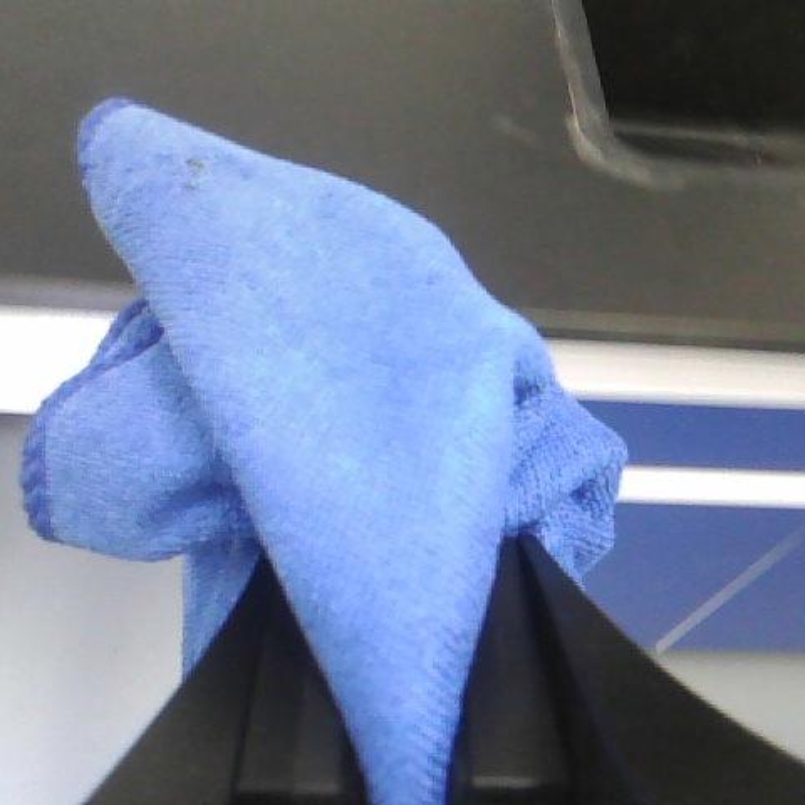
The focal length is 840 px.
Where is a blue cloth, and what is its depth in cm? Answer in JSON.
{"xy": [336, 455], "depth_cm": 10.2}
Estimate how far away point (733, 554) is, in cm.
78.5
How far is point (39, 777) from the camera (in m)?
0.982
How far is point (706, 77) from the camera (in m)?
0.937
